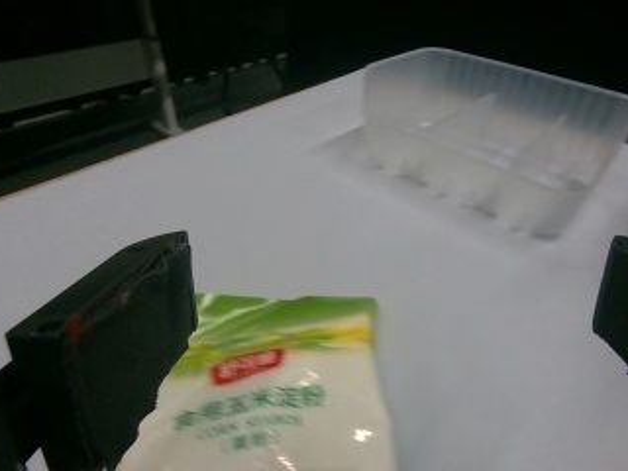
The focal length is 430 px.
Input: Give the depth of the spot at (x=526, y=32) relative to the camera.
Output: about 862 millimetres
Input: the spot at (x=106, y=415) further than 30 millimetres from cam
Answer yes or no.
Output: yes
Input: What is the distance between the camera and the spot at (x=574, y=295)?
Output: about 296 millimetres
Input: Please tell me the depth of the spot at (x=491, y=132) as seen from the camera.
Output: about 467 millimetres
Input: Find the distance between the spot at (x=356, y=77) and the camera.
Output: about 664 millimetres
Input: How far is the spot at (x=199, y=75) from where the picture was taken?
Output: about 2379 millimetres
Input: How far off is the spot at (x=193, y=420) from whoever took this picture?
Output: about 202 millimetres
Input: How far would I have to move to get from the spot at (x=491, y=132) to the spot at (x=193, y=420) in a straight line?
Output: about 422 millimetres
